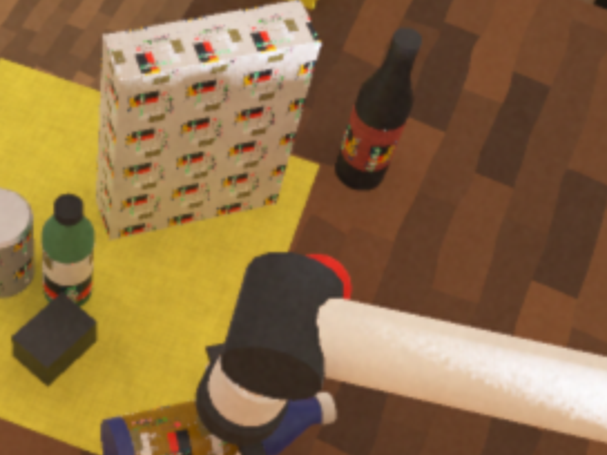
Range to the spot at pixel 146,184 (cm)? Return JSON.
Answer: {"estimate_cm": 122.6}
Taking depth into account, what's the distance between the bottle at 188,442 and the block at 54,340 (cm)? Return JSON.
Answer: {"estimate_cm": 20.4}
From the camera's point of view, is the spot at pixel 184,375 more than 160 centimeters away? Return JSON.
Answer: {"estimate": false}
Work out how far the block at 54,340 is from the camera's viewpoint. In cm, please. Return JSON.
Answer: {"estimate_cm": 116.7}
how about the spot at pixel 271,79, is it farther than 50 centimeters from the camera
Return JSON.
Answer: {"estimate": true}
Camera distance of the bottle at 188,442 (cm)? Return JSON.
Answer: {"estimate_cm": 105.1}
